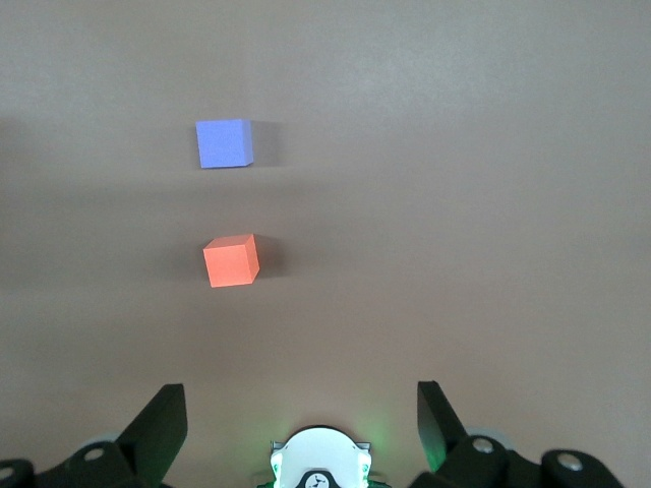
Need depth of the spot at pixel <94, 174> from the camera.
Options: 1004 mm | 590 mm
-> 590 mm
From the camera's viewpoint, is the spot at pixel <85, 189> closer in than the spot at pixel <322, 403>?
Options: No | Yes
-> Yes
Depth estimate for the spot at pixel <624, 250>, please.
Options: 609 mm | 5069 mm | 2501 mm | 1234 mm
-> 609 mm
i need the depth for the spot at pixel <343, 61>
Options: 304 mm | 943 mm | 535 mm
-> 535 mm
What's the depth to the spot at pixel <567, 46>?
Options: 289 mm | 523 mm
-> 523 mm
i need the depth for the spot at pixel <288, 90>
Options: 351 mm | 225 mm | 144 mm | 548 mm
-> 548 mm
Determine the distance from the spot at pixel <322, 403> to the spot at pixel <624, 250>.
Options: 2297 mm | 556 mm | 1131 mm | 274 mm
-> 556 mm
